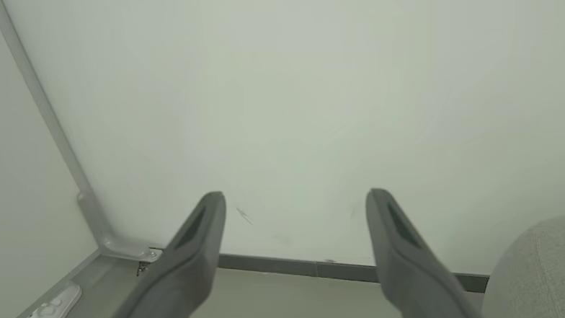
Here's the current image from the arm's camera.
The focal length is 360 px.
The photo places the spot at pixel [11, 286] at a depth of 0.75 m.
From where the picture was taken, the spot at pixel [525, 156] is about 0.56 m away.
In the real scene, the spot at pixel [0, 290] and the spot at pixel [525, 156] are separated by 1.04 m, point to point.
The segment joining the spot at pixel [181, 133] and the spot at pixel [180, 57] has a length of 0.16 m.
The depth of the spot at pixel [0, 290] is 0.73 m.
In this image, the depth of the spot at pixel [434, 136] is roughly 0.60 m.
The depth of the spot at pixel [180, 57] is 0.69 m.
